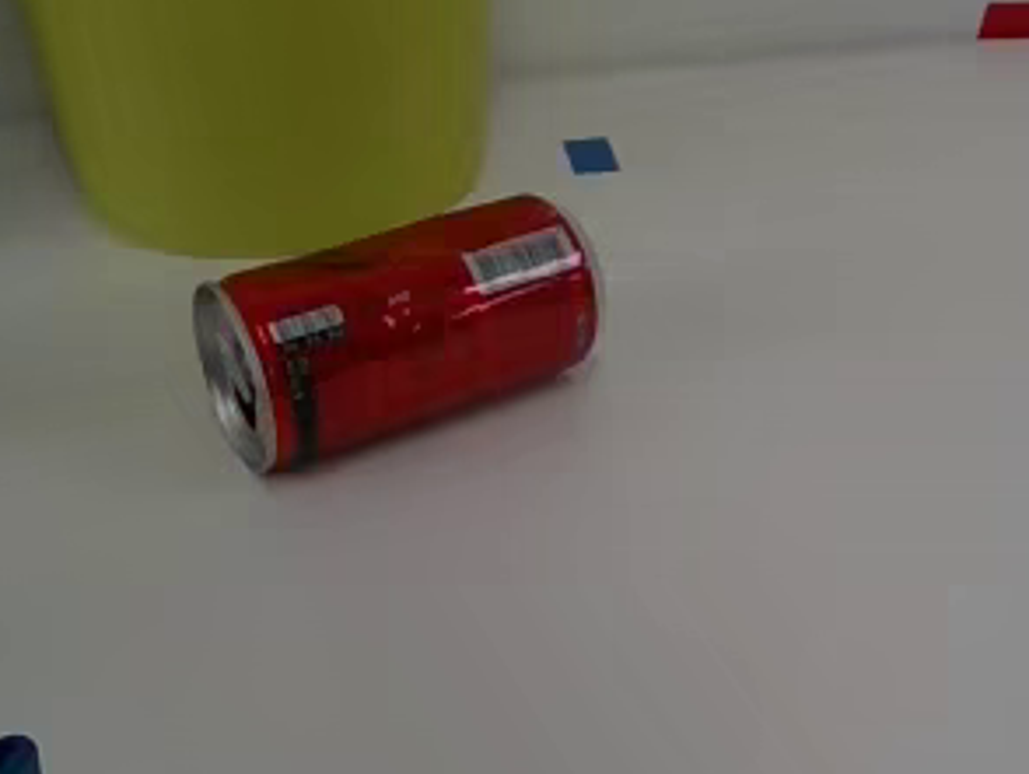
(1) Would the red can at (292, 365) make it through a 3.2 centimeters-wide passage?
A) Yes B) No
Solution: B) No
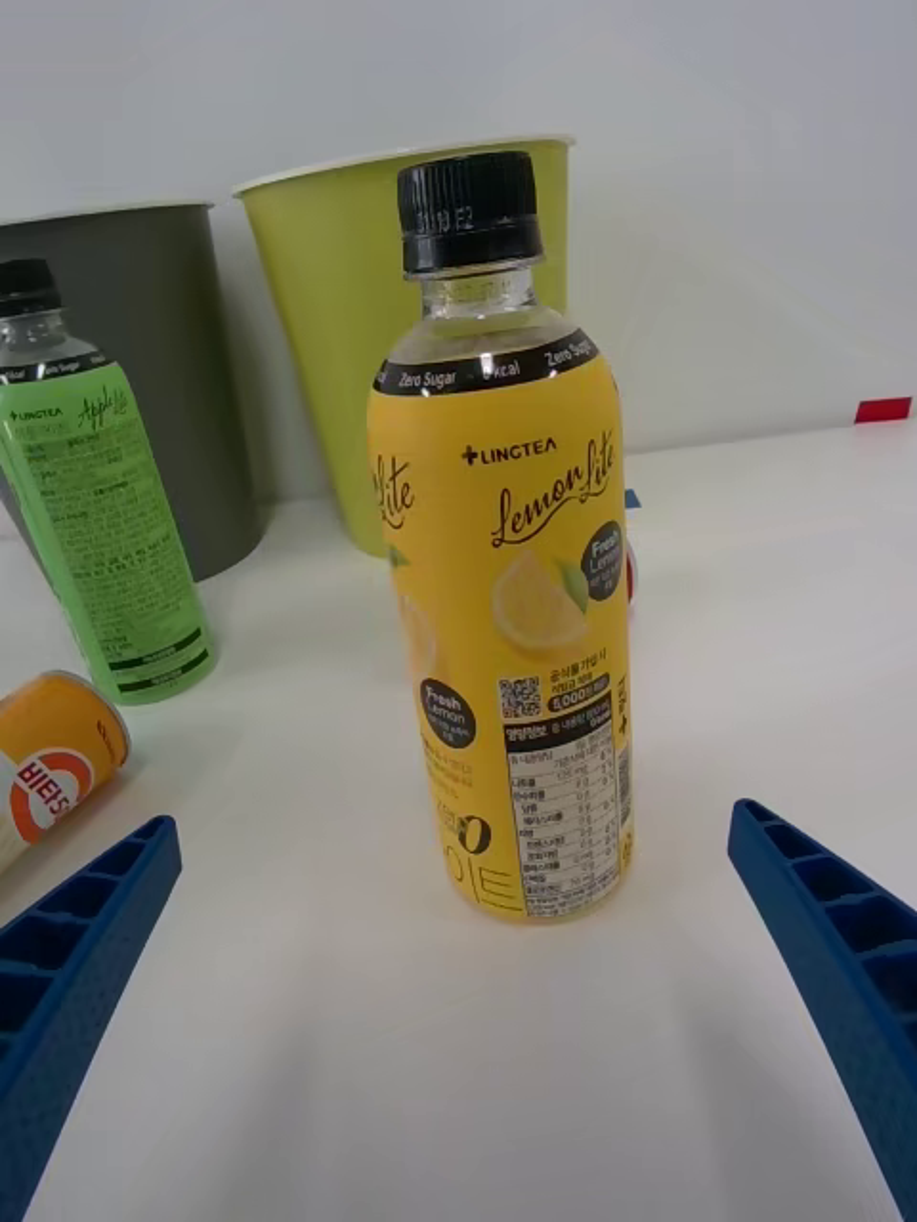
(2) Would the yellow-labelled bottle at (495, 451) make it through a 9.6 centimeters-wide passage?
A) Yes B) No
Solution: A) Yes
